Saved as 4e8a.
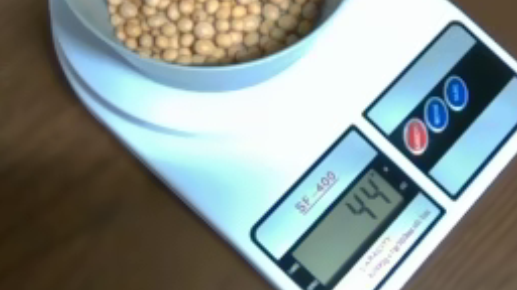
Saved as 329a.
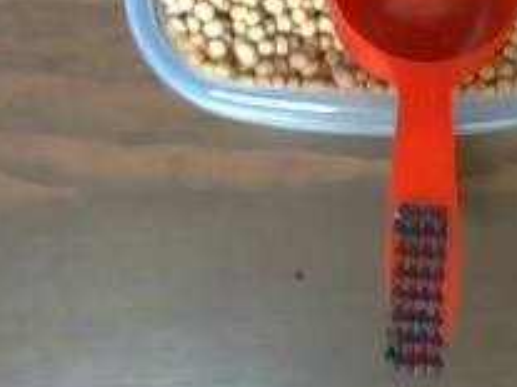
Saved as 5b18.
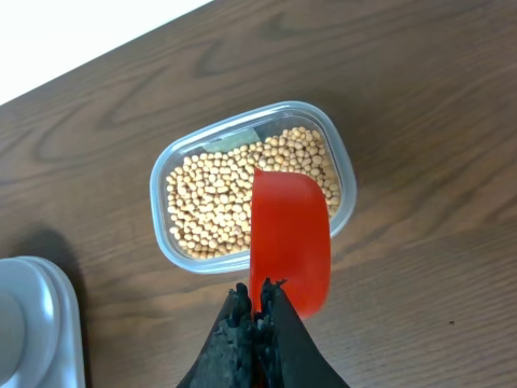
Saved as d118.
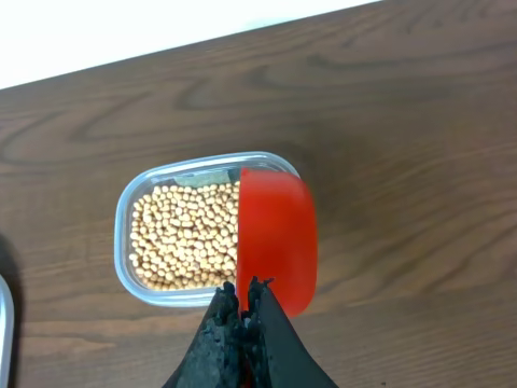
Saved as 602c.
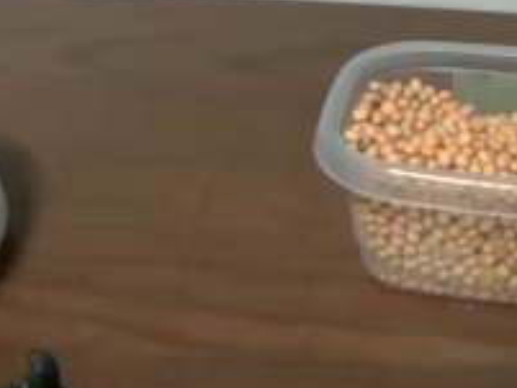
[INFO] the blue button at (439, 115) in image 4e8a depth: 29.4 centimeters
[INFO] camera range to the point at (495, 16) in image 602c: 58.4 centimeters
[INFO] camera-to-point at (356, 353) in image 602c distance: 33.2 centimeters
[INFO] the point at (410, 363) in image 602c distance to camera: 32.5 centimeters
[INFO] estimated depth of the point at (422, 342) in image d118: 30.0 centimeters
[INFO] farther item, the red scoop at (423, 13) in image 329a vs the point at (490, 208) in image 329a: the point at (490, 208) in image 329a
